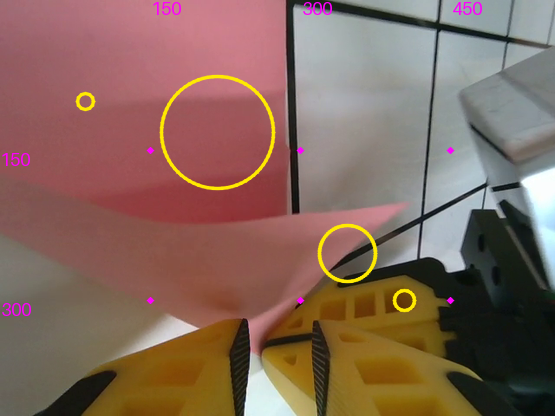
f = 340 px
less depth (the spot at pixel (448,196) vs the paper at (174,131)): The paper at (174,131).
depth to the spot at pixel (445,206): 22 centimetres.
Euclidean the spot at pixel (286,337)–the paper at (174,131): 8 centimetres.
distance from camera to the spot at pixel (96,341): 9 centimetres.
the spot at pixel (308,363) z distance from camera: 11 centimetres.
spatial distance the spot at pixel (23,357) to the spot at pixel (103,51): 7 centimetres.
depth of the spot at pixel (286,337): 12 centimetres.
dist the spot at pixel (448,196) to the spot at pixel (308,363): 15 centimetres.
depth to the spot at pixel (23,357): 8 centimetres.
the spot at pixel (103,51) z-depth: 8 centimetres.
